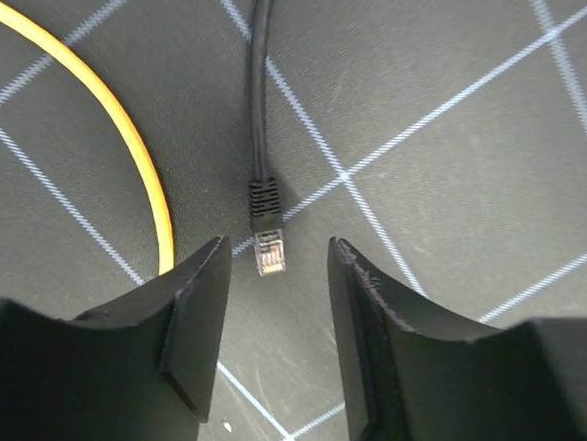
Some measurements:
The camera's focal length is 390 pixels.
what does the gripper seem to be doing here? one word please grasping
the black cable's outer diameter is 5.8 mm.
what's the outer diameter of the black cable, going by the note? 5.8 mm
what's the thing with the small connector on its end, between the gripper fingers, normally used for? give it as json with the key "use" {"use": "carrying data or power between devices"}
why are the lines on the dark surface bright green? they aren't green, the lines are a whitish pale colour.
